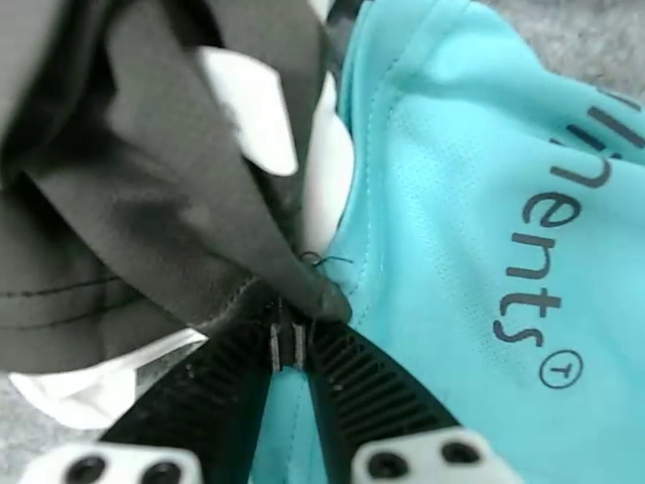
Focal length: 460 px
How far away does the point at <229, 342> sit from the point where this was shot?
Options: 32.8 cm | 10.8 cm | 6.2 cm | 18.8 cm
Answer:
10.8 cm
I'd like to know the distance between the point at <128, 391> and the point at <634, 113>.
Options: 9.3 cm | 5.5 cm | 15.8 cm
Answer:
15.8 cm
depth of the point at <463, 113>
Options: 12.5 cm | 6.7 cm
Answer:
12.5 cm
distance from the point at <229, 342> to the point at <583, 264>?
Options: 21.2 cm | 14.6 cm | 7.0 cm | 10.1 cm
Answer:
10.1 cm
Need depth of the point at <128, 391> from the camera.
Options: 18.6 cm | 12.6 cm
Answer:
12.6 cm
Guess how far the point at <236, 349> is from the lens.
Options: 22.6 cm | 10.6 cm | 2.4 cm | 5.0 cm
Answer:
10.6 cm
